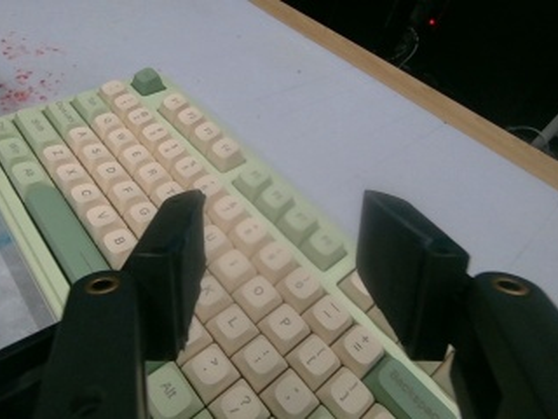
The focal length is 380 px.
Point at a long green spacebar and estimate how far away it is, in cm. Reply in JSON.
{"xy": [74, 248], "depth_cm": 18.0}
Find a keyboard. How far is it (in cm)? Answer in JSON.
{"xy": [292, 353], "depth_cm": 16.3}
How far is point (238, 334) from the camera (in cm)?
16.2
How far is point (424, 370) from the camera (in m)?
0.165
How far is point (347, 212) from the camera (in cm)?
27.0
